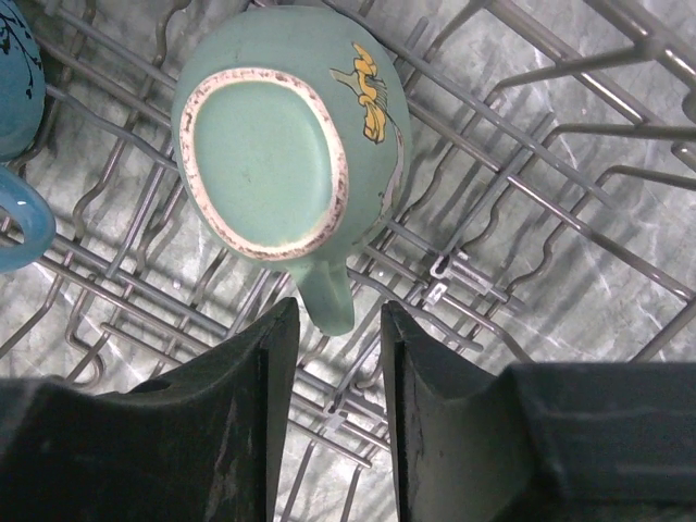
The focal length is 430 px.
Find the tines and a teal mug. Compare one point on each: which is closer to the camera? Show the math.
Tines: at (587, 128), depth: about 15.1 cm
Teal mug: at (286, 148), depth: about 10.0 cm
Depths: 10.0 < 15.1
Answer: teal mug
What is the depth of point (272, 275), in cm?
19.8
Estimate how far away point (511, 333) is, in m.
0.209
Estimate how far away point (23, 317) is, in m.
0.205
